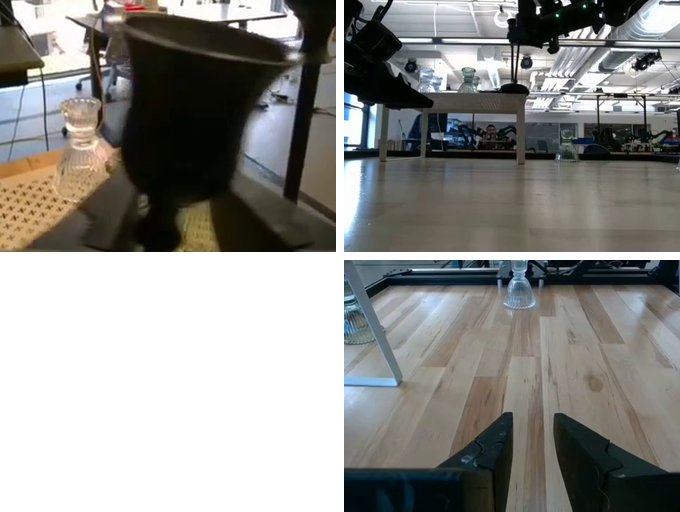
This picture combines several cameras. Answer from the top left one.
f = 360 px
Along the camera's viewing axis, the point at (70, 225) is 0.07 m out.
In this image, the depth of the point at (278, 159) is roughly 2.36 m.
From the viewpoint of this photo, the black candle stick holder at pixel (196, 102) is 0.07 m away.
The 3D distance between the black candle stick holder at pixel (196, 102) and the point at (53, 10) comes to 3.63 m.
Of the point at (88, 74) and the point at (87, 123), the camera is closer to the point at (87, 123).
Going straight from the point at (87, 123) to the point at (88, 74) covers 3.45 m.
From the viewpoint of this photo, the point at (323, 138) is 2.61 m away.
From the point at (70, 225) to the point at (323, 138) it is 2.78 m.
